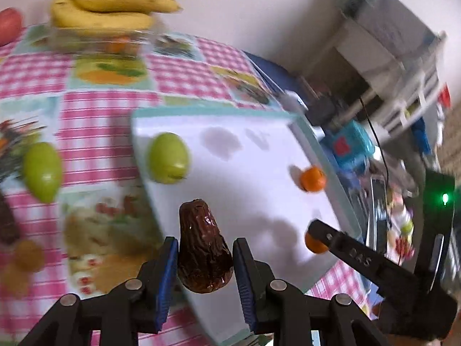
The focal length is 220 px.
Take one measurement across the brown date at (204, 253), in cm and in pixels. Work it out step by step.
True size: about 5.5 cm
Edge pixels: (200, 198), (207, 293)
Size in the image = sqrt((207 - 200)^2 + (293 - 198)^2) = 95 px
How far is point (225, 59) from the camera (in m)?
0.418
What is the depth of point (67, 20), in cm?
19.0
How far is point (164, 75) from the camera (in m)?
0.293
